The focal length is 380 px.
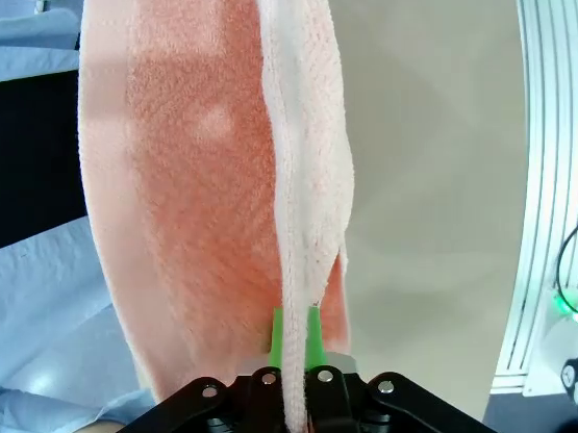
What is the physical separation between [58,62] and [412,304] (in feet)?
1.92

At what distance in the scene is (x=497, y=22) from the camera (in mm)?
385

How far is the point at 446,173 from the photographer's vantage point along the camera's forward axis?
43.8 centimetres

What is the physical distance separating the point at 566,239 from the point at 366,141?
0.43m

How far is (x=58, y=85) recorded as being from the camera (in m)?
0.43

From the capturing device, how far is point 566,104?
505 millimetres

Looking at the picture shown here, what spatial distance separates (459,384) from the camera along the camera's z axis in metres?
0.49

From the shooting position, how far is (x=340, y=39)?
1.413 ft

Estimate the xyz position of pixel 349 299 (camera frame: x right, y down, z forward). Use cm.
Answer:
(8.1, 11.1, 49.3)

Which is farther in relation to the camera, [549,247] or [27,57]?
[549,247]

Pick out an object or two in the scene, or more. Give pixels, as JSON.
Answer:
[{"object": "towel", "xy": [198, 181]}]

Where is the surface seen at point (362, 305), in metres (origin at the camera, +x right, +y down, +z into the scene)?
(0.099, 0.119, 0.491)

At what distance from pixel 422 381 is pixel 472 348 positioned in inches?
3.51

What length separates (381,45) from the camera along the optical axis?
423 mm

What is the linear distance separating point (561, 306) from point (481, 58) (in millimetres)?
483

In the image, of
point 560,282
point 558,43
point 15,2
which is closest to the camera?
point 558,43

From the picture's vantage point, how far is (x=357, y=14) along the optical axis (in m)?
0.42

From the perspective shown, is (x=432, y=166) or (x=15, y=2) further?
(x=15, y=2)
